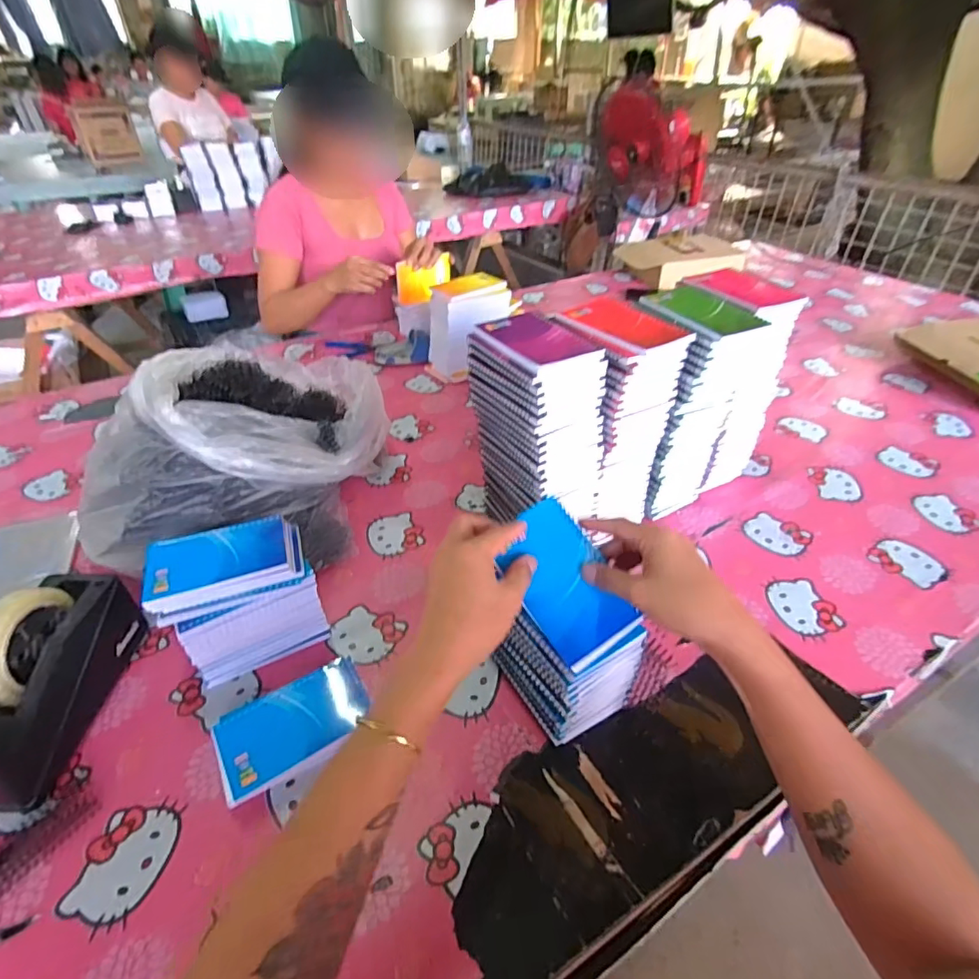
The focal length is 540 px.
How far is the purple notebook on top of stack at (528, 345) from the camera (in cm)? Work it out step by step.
Edges: (468, 343), (603, 350)
Actual size ≈ 14.3 cm
Size in the image = √((603 - 468)² + (350 - 343)²) = 135 px
Depth = focal length · actual size / size in the image = 540 · 14.3 / 135 = 57.2 cm
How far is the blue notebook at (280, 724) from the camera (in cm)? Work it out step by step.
Edges: (219, 767), (366, 692)
Actual size ≈ 15.4 cm
Size in the image = √((366 - 219)² + (767 - 692)²) = 165 px
Depth = focal length · actual size / size in the image = 540 · 15.4 / 165 = 50.4 cm
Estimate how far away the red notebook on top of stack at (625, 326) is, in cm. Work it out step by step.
Edges: (555, 315), (693, 338)
Actual size ≈ 15.3 cm
Size in the image = √((693 - 555)² + (338 - 315)²) = 140 px
Depth = focal length · actual size / size in the image = 540 · 15.3 / 140 = 59.0 cm
